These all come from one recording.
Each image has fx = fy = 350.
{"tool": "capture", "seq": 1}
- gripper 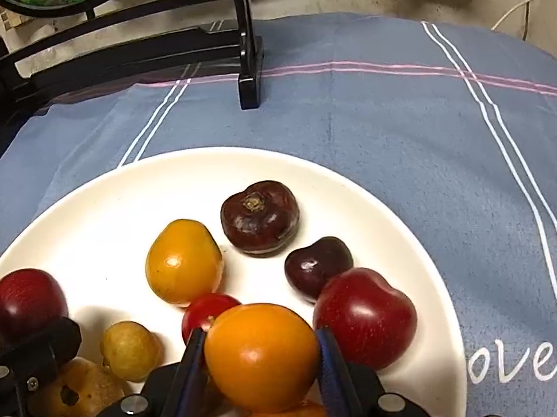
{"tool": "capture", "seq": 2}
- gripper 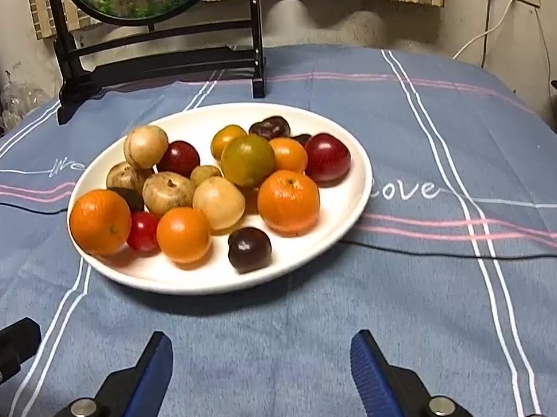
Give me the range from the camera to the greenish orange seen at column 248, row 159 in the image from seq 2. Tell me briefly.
Looks like 0.245 metres.
